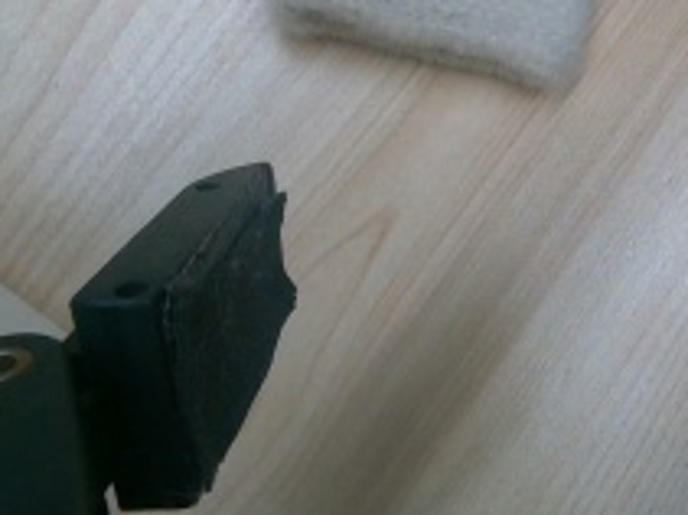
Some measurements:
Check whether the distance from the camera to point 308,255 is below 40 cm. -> yes
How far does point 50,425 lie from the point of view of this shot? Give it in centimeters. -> 6.9
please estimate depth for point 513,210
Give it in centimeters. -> 16.5
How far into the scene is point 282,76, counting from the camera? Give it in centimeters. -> 17.2
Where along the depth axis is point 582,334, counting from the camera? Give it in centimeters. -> 16.1
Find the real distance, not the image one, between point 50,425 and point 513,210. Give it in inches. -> 4.7
